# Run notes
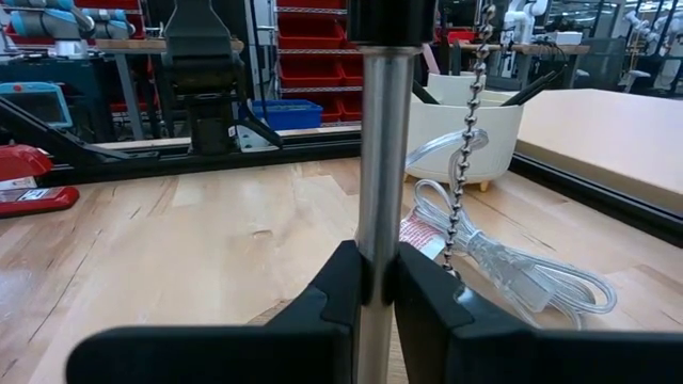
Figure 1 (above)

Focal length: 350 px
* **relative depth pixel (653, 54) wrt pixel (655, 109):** 308.6 cm
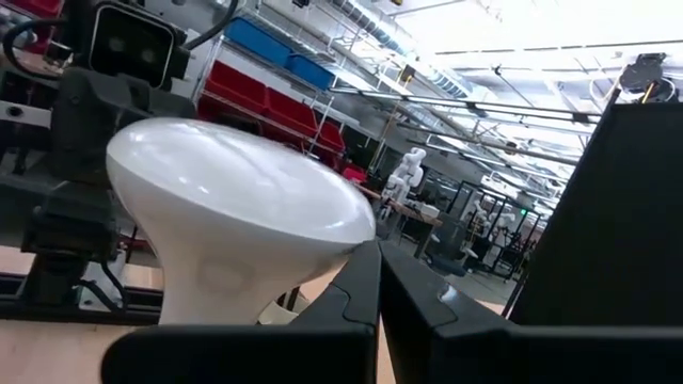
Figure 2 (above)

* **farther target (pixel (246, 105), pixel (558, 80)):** pixel (558, 80)
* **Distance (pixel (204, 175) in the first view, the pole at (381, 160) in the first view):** 37.3 cm
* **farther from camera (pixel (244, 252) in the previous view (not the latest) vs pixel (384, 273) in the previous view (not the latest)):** pixel (244, 252) in the previous view (not the latest)
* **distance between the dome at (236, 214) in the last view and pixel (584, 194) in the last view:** 132.1 cm
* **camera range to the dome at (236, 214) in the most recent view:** 9.1 cm
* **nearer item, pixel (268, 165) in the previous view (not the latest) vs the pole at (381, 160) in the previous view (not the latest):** the pole at (381, 160) in the previous view (not the latest)
